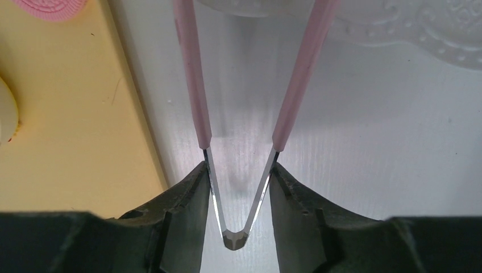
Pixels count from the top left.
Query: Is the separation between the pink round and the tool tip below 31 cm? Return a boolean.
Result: true
